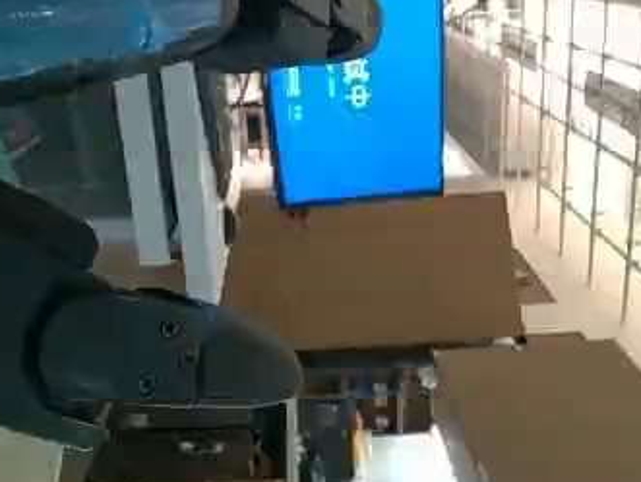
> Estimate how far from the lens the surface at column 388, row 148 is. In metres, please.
1.56
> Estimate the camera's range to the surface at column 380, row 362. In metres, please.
3.79
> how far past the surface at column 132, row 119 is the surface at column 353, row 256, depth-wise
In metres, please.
2.68
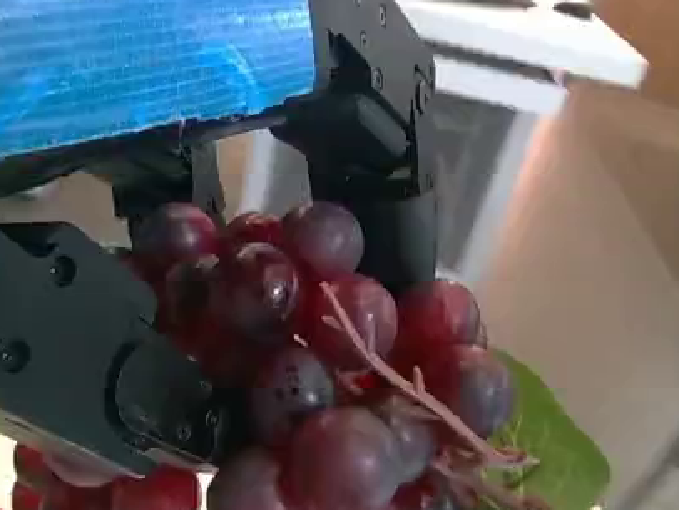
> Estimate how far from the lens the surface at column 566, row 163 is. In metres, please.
2.86
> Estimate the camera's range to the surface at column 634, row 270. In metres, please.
2.16
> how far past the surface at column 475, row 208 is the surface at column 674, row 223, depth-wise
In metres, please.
0.89
